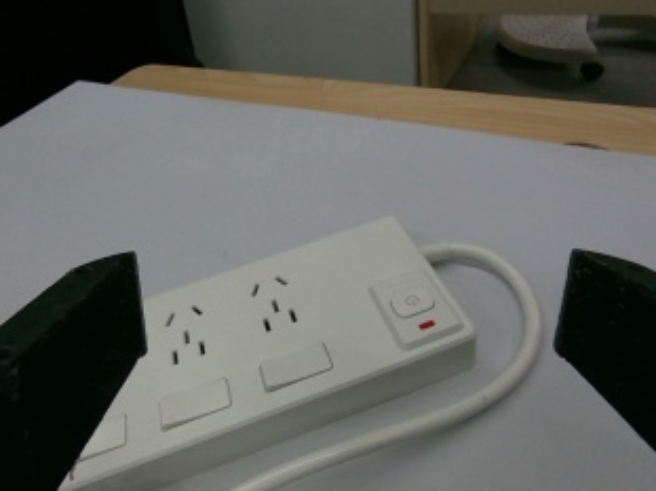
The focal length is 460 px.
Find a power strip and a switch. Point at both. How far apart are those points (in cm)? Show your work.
Power strip: pixel (317, 331), depth ≈ 20.2 cm
Switch: pixel (193, 403), depth ≈ 18.7 cm
Offset in the image plane ≈ 5.8 cm
Depth offset = 20.2 - 18.7 = 1.5 cm
Total distance = √(offset in the image plane² + depth offset²) = √(5.8² + 1.5²) = 6.0 cm
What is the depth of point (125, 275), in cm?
8.7
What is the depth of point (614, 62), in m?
1.49
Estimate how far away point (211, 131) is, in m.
0.40
